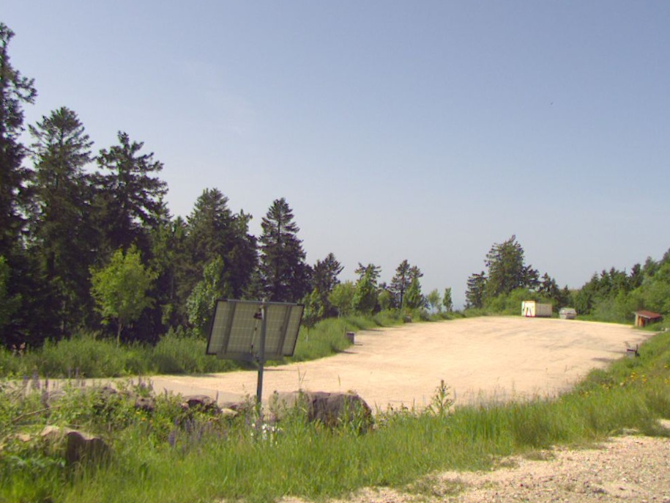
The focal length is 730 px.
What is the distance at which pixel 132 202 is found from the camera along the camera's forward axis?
63911 mm

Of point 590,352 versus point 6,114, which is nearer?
point 6,114

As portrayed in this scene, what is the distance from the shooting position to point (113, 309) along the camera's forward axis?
97.7 feet

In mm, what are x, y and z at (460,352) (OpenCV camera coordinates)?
(9584, 7516, 56639)

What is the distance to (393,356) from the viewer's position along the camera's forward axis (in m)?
50.8

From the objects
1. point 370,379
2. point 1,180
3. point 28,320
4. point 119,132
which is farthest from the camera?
point 119,132

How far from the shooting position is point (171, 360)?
104 ft

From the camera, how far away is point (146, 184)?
66434 mm

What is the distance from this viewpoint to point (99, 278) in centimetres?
3081

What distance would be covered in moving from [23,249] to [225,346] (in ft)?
155

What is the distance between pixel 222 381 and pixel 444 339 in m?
42.7

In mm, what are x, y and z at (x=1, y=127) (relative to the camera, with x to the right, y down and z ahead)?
(-23325, -8281, 49485)

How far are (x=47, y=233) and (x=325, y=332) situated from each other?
2651 cm

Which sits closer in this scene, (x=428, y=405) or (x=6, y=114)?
(x=428, y=405)

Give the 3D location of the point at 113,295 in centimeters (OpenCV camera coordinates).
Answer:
(-952, 183, 3056)

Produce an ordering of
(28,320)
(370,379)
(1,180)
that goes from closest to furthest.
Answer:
(370,379) → (1,180) → (28,320)

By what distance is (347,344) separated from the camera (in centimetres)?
5649

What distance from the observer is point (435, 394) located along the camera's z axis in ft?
109

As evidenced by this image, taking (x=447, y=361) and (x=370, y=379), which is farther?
(x=447, y=361)

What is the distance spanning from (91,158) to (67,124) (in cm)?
365

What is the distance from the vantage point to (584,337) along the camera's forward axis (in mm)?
79555

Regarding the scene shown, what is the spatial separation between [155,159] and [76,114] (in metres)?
8.20

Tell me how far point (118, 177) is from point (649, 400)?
208ft
